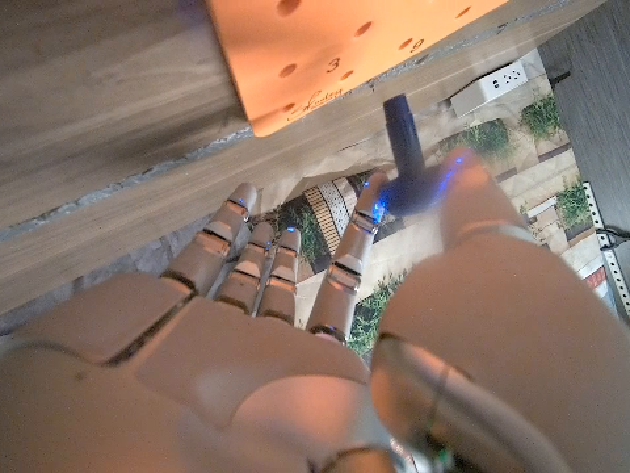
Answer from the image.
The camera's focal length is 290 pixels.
The spot at x=372, y=124 vs the spot at x=221, y=137: is the first one farther from the camera? Answer in JSON.
Answer: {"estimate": true}
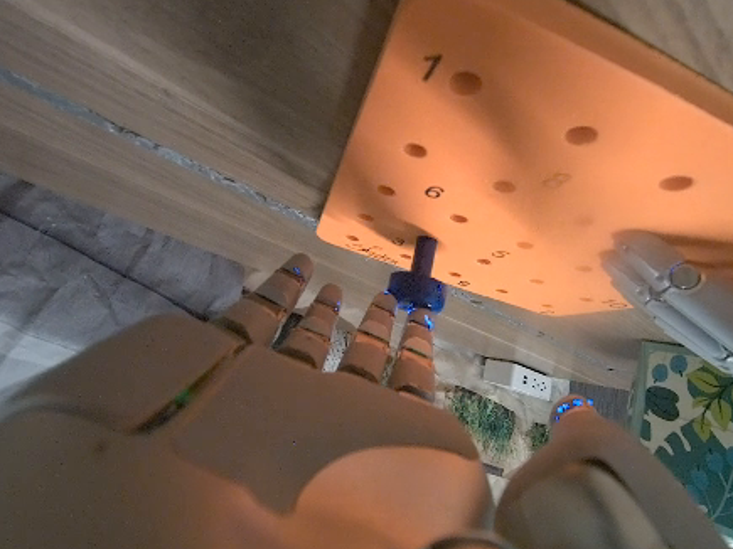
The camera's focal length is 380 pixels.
The spot at x=16, y=140 vs the small blue peg toy seen at x=425, y=280: is the first one farther from the camera? Answer in JSON.
Answer: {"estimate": true}
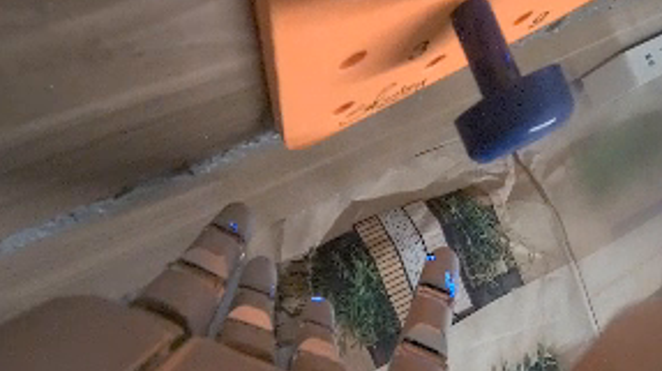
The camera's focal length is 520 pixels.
The spot at x=538, y=291 vs the blue peg toy seen at x=506, y=81: is the first one farther from the camera? Answer in JSON.
Answer: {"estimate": true}
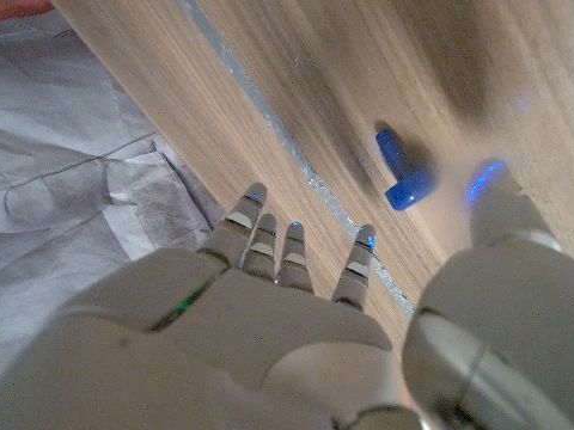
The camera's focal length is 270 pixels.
The peg seen at x=403, y=173 vs the spot at x=200, y=127: is the first one farther from the camera? Answer in JSON.
Answer: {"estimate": false}
